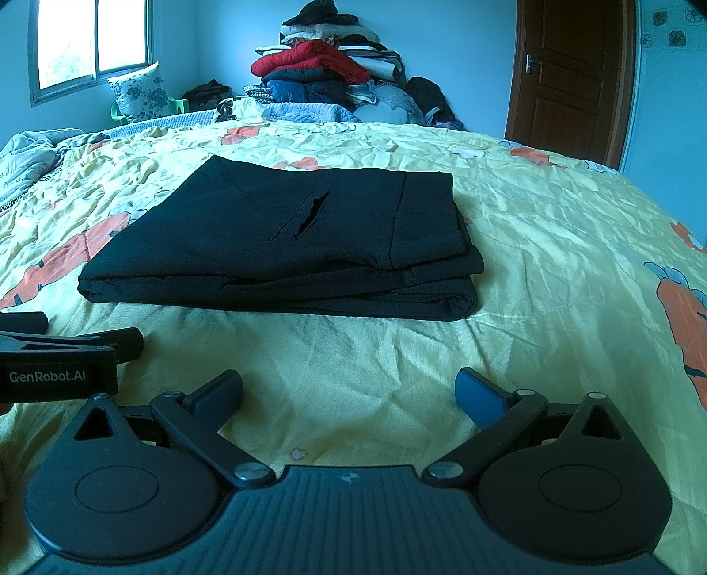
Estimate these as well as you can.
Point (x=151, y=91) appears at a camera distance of 165.3 cm.
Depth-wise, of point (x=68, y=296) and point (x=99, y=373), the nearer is point (x=99, y=373).
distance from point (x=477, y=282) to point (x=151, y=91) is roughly 250.4 cm
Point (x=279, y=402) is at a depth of 13.9 cm.
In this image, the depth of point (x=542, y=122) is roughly 182.8 cm.
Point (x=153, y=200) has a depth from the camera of 32.6 cm.
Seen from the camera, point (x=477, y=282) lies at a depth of 20.4 cm.
